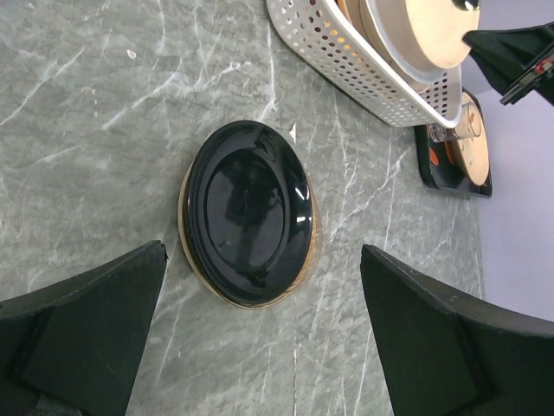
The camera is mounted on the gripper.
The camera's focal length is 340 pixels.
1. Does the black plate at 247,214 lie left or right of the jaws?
left
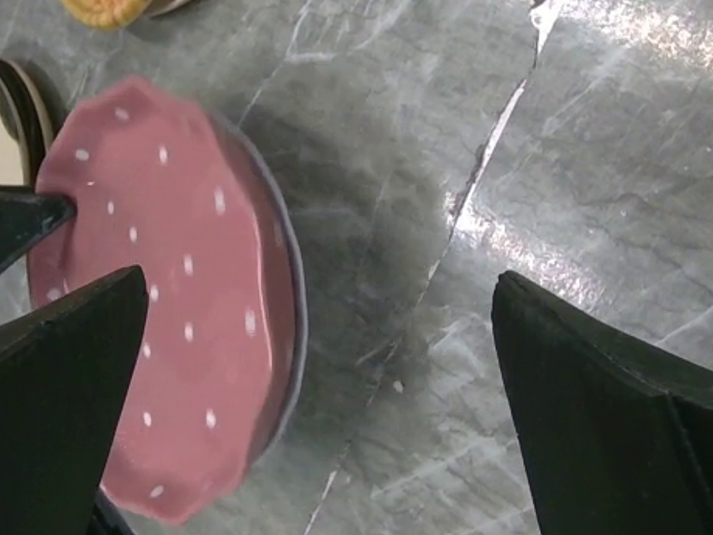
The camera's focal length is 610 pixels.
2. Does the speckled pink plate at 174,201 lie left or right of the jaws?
left
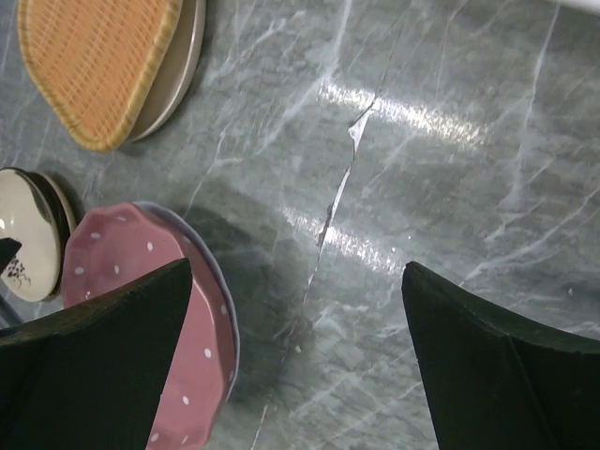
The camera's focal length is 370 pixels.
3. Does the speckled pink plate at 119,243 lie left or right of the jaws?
left
